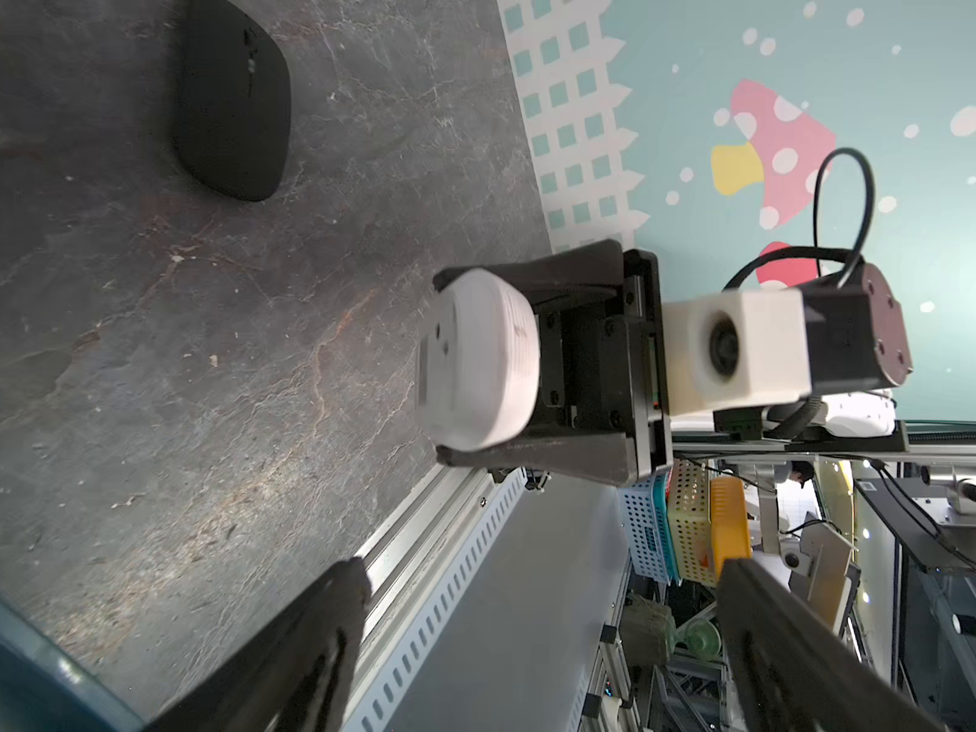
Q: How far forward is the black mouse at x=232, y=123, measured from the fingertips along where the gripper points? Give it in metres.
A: 0.203 m
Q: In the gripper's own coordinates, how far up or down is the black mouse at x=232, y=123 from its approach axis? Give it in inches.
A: up 3.7 in
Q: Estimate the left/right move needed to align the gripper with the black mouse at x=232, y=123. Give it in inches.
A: left 6.9 in
